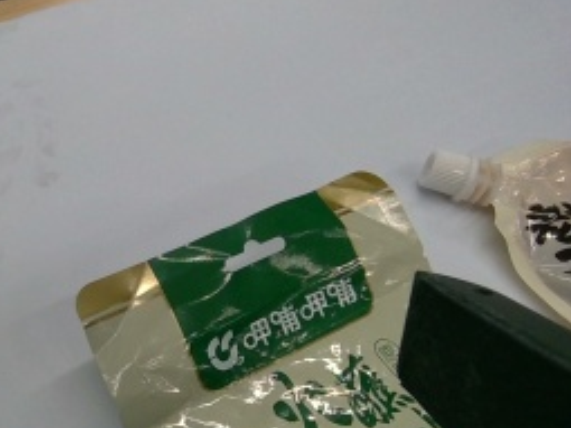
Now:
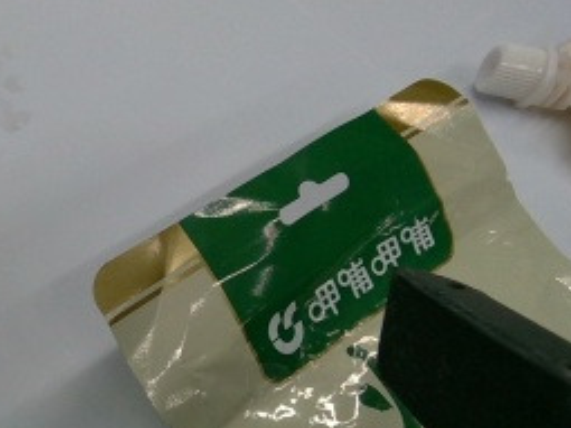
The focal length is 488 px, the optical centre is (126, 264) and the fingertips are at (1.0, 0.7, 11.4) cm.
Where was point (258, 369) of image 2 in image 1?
[196, 378]
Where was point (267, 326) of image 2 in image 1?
[207, 346]
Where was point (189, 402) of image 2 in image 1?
[138, 395]
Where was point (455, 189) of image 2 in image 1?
[377, 259]
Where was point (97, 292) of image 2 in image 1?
[78, 303]
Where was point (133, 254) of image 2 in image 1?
[110, 279]
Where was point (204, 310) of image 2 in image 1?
[158, 327]
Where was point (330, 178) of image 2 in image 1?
[269, 240]
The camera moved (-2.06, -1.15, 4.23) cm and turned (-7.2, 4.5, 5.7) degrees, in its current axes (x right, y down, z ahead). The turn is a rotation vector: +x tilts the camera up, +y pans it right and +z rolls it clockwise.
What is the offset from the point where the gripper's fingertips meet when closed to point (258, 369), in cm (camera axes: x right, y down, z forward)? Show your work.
In image 1: (196, 378)
Lens distortion: small
Corrected for the turn = (196, 378) rotated by (7.2, -4.5, -5.7) degrees = (164, 309)
Parallax in x = 164 − 258 = -94 px
Pixels from centre = 164 − 126 = 38 px
Depth = (focal length × move right − pixels from centre × move ahead) / parallax = (488 × (-2.06) − 38 × 4.23) / (-94) = (-1005.28 − 160.74) / (-94) = -1166.02 / (-94) = 12.4 cm
Right of the camera = (x − centre x) × depth / focal length = (258 − 126) × 12.4 / 488 = 3.4 cm
Down from the camera = (y − centre y) × depth / focal length = (369 − 264) × 12.4 / 488 = 2.7 cm
Offset = (right, down, depth) − fingertips = (3.4, 2.7, 12.4) − (1.0, 0.7, 11.4) = (2.4, 2.0, 1.0) cm
Would the fingertips close on that exact spot? no
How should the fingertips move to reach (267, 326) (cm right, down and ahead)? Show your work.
In image 1: (207, 346)
Lens distortion: small
Corrected for the turn = (207, 346) rotated by (7.2, -4.5, -5.7) degrees = (172, 277)
Parallax in x = 172 − 267 = -95 px
Pixels from centre = 172 − 126 = 46 px
Depth = (focal length × move right − pixels from centre × move ahead) / parallax = (488 × (-2.06) − 46 × 4.23) / (-95) = (-1005.28 − 194.58) / (-95) = -1199.86 / (-95) = 12.6 cm
Right of the camera = (x − centre x) × depth / focal length = (267 − 126) × 12.6 / 488 = 3.6 cm
Down from the camera = (y − centre y) × depth / focal length = (326 − 264) × 12.6 / 488 = 1.6 cm
Offset = (right, down, depth) − fingertips = (3.6, 1.6, 12.6) − (1.0, 0.7, 11.4) = (2.6, 0.9, 1.2) cm
Would the fingertips close on that exact spot? maybe
